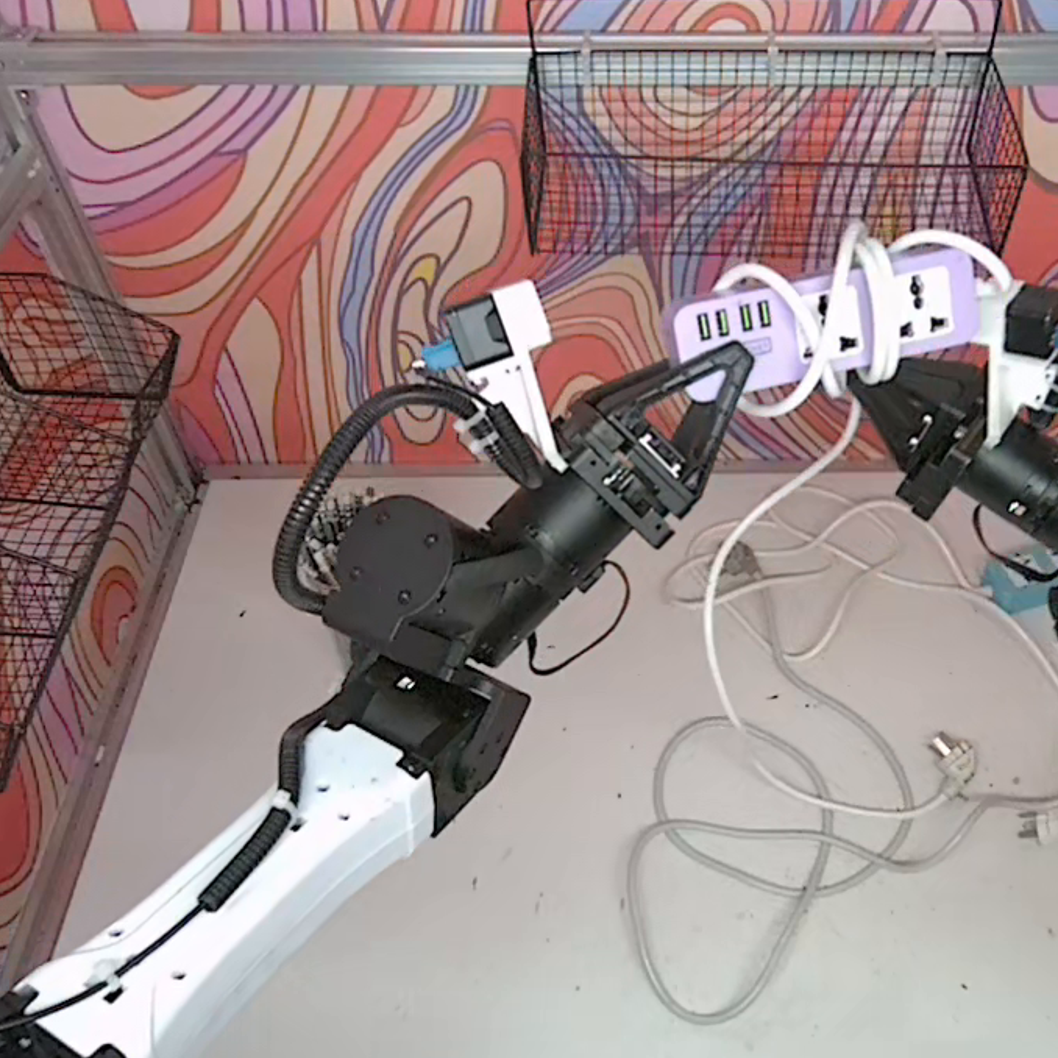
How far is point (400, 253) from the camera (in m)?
1.070
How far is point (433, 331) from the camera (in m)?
1.135
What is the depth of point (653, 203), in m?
1.028
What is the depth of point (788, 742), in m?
1.011
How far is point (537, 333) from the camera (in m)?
0.544
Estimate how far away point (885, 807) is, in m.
0.976
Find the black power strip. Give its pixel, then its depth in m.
(810, 746), 1.012 m
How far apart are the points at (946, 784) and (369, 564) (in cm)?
62.4
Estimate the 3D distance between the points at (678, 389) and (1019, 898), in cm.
58.3
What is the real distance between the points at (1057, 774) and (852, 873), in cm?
20.3
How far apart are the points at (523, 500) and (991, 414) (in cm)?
27.8
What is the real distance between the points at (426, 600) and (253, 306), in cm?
73.3
